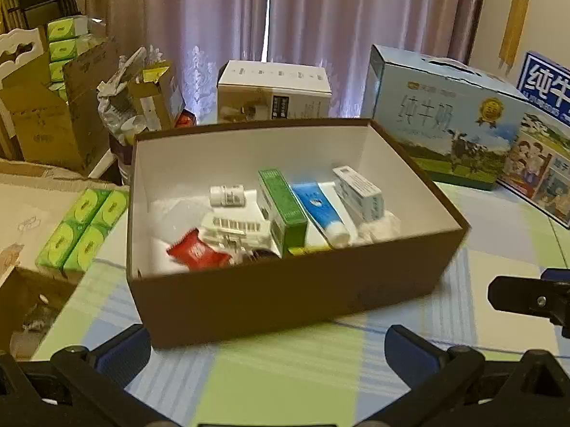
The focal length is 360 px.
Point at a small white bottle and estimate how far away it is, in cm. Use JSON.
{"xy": [222, 196], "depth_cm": 50.3}
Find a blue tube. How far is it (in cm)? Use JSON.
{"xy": [311, 196], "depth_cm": 53.8}
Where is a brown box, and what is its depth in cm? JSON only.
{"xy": [185, 307], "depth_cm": 30.7}
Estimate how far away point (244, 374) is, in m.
0.342
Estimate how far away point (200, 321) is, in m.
0.327
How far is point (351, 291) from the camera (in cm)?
35.8
